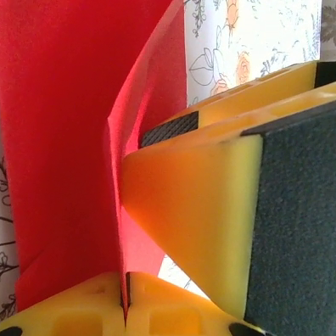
Question: Tell me whether the red paper at <57, 90> sits left of the fingers.
Answer: yes

Question: Looking at this photo, what's the depth of the red paper at <57, 90>? Reply in plain English.
Answer: From the lens, the red paper at <57, 90> is about 3.1 in away.

Question: What is the vertical displacement of the red paper at <57, 90> from the gripper axis in the gripper's own frame? Reply in plain English.
Answer: Measured in the wrist cam image, the red paper at <57, 90>'s vertical distance from the end effector's aim line is 2.1 in up.

